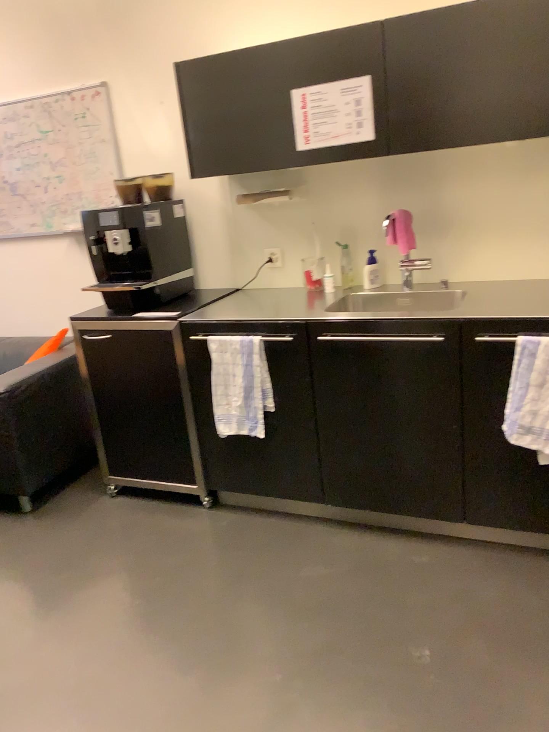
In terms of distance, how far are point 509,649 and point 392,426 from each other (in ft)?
2.65

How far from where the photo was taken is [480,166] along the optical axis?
242 centimetres

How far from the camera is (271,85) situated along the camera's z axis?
7.52 ft

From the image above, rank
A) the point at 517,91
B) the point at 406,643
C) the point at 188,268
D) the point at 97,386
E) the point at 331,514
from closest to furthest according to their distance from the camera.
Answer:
the point at 406,643 → the point at 517,91 → the point at 331,514 → the point at 97,386 → the point at 188,268

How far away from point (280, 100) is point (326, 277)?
81cm

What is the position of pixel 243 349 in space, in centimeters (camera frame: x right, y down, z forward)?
(-12, -4, 237)

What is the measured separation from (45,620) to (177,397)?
980mm

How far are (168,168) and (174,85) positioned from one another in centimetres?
41

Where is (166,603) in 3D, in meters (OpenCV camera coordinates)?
(-0.38, 0.87, 2.15)

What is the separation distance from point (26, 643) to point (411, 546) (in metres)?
1.41

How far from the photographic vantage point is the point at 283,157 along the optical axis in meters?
2.37

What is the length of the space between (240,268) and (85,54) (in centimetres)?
128

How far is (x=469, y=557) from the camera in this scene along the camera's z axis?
2236 mm

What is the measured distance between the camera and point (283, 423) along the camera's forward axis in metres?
2.44

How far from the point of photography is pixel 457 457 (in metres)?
2.19

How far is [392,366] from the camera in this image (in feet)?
7.18

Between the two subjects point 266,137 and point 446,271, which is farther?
point 446,271

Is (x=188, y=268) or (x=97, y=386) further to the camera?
(x=188, y=268)

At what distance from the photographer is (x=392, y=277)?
2674mm

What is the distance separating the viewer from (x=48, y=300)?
139 inches

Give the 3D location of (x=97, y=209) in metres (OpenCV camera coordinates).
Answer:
(-0.81, -0.69, 2.80)

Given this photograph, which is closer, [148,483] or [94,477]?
[148,483]

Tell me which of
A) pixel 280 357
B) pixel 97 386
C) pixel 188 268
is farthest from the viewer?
pixel 188 268
